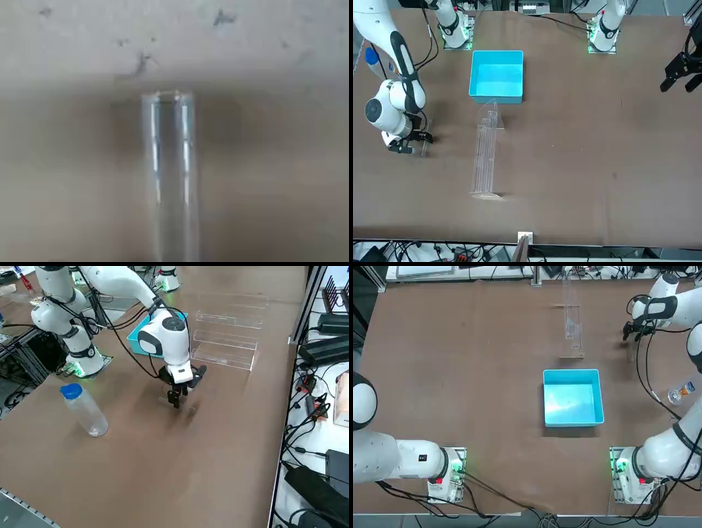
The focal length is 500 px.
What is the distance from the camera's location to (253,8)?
164 mm

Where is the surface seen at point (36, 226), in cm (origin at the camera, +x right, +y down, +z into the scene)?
(-4.9, 3.4, 17.4)

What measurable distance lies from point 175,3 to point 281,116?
2.04 inches

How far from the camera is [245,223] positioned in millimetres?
174

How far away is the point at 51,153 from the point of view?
170mm

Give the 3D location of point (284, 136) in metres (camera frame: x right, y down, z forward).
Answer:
(0.038, 0.002, 0.170)

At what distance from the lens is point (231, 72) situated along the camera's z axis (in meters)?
0.167

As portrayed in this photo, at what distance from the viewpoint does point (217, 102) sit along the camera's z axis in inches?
6.61

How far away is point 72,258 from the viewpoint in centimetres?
17.6

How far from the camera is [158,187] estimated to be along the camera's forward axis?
0.560 ft

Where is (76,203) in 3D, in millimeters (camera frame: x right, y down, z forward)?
(-34, 25, 173)

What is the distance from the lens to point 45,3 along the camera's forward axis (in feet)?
0.535

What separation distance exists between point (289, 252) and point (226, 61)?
7.1 cm

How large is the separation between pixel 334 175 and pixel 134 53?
0.264 ft

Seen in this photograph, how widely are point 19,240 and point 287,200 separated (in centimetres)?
9.6

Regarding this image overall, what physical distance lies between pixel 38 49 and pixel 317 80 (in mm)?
94

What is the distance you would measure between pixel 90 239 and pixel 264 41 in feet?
0.299

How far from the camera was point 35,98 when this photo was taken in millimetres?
168
